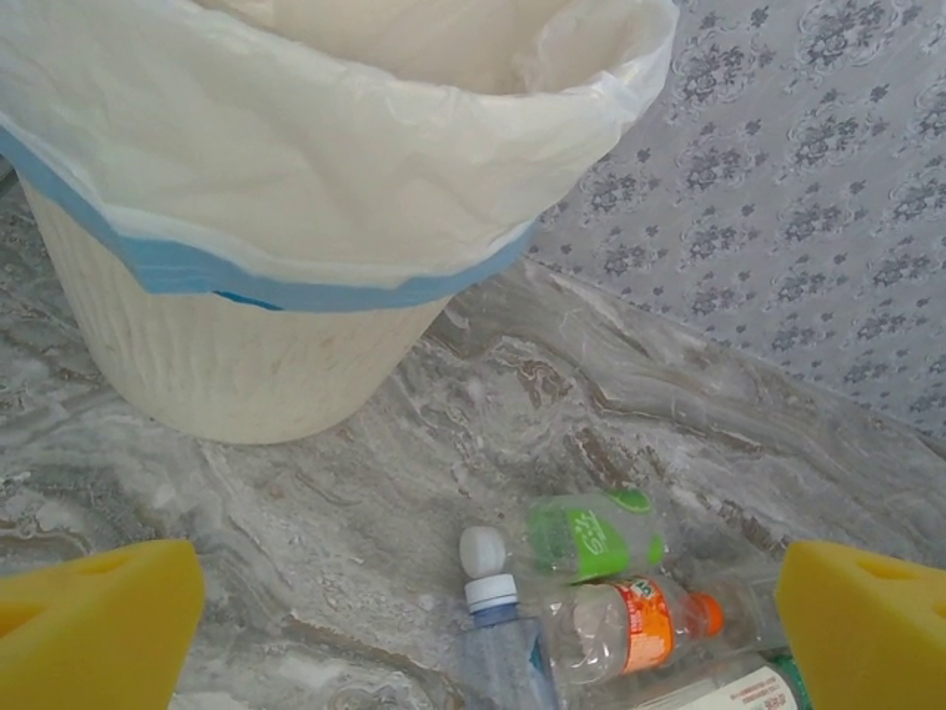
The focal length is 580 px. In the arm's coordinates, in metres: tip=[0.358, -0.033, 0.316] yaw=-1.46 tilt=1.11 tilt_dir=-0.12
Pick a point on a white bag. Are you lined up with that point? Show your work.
White bag: pixel (376, 144)
Where the gripper would land if lowered vertically: (261, 705)
Error right in the image ≈ -0.027 m, ignoring height (the point only appears right of the landing spot because of the viewpoint)
Error up in the image ≈ 0.115 m
Image right, in the arm's axes = (cos(yaw), sin(yaw)) = (cos(-1.46), sin(-1.46)) = (0.111, -0.994)
Image up, in the arm's axes = (-sin(yaw), cos(yaw)) = (0.994, 0.111)
Move = error right × image right + error up × image up = -0.027 × (0.111, -0.994) + 0.115 × (0.994, 0.111) = (0.111, 0.040) m
Target = tip + move = (0.358, -0.033) + (0.111, 0.040) = (0.469, 0.007) m
Distance to move = √(0.111² + 0.040²) = 0.118 m
Lined up (within 0.02 m)? 0.118 ≥ 0.02, so no
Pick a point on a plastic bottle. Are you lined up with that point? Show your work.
Plastic bottle: pixel (589, 536)
Where the gripper would land if lowered vertically: (261, 705)
Error right in the image ≈ 0.183 m
Error up in the image ≈ 0.101 m
Image right, in the arm's axes = (cos(yaw), sin(yaw)) = (cos(-1.46), sin(-1.46)) = (0.111, -0.994)
Image up, in the arm's axes = (-sin(yaw), cos(yaw)) = (0.994, 0.111)
Move = error right × image right + error up × image up = 0.183 × (0.111, -0.994) + 0.101 × (0.994, 0.111) = (0.121, -0.171) m
Target = tip + move = (0.358, -0.033) + (0.121, -0.171) = (0.479, -0.204) m
Distance to move = √(0.121² + (-0.171)²) = 0.209 m
Lined up (within 0.02 m)? 0.209 ≥ 0.02, so no
